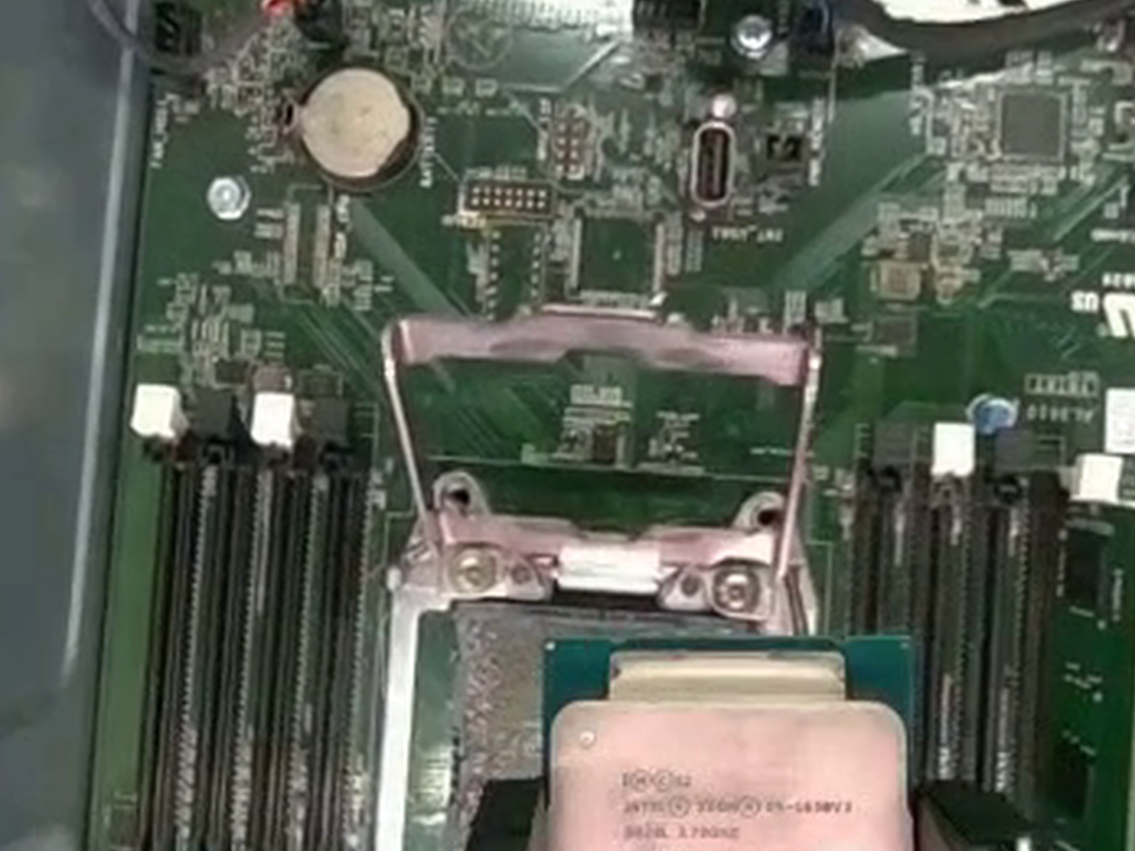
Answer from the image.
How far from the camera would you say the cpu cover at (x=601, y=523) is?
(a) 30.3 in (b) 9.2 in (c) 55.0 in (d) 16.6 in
(b) 9.2 in
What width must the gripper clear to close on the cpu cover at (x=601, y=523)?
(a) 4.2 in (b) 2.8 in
(b) 2.8 in
